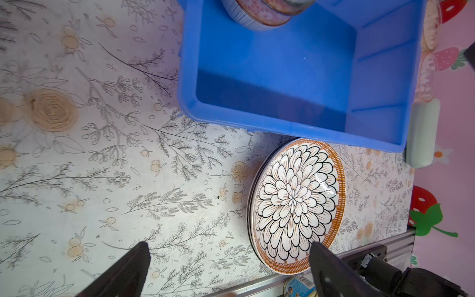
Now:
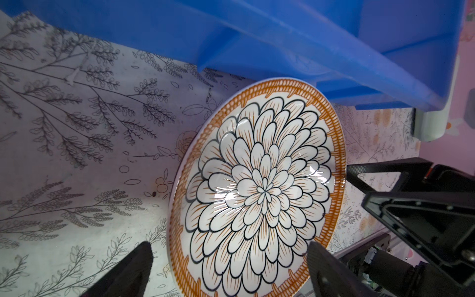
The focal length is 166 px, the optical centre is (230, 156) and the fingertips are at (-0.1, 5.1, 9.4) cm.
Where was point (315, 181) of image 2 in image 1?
[325, 196]
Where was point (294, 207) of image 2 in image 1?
[311, 212]
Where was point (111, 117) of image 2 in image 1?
[203, 155]
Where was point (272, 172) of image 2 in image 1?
[297, 187]
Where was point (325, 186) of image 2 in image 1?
[332, 200]
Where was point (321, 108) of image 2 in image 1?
[329, 151]
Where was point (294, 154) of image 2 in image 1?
[311, 177]
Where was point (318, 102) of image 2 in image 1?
[327, 148]
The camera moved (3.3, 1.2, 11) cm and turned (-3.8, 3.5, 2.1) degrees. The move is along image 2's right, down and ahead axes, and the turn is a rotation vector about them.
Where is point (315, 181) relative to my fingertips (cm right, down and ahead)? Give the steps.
Same point in image 1: (325, 196)
Lens distortion: small
Corrected for the turn = (325, 196) rotated by (3.8, -3.5, -2.1) degrees = (312, 180)
Disparity in x = 312 - 315 = -3 px, too small to triangulate
Estimated depth ≈ 20.4 cm
Right of the camera ≈ 10.5 cm
Down from the camera ≈ 2.9 cm
From the fingertips = (right, down, depth) - fingertips = (10.5, 2.9, 20.4) - (-0.1, 5.1, 9.4) = (10.6, -2.2, 11.0) cm
Is that point where the fingertips would close? no
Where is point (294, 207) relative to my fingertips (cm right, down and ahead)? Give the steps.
Same point in image 1: (311, 212)
Lens distortion: small, but non-square pixels can throw off triangulation
Estimated depth ≈ 20.4 cm
Right of the camera ≈ 7.9 cm
Down from the camera ≈ 5.9 cm
From the fingertips = (right, down, depth) - fingertips = (7.9, 5.9, 20.4) - (-0.1, 5.1, 9.4) = (8.0, 0.8, 11.0) cm
Is that point where the fingertips would close? no
